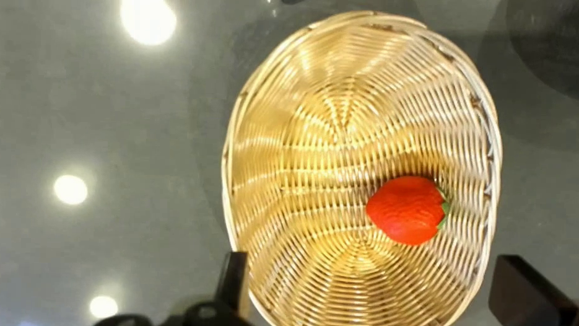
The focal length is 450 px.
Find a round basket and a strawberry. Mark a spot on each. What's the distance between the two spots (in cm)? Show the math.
Round basket: pixel (364, 109), depth ≈ 28.8 cm
Strawberry: pixel (408, 205), depth ≈ 28.0 cm
Gap across the image ≈ 6.7 cm
Depth gap = 28.8 − 28.0 = 0.8 cm
Total distance = √(gap across the image² + depth gap²) = √(6.7² + 0.8²) = 6.7 cm
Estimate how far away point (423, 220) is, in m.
0.280
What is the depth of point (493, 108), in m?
0.237
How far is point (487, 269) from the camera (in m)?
0.361
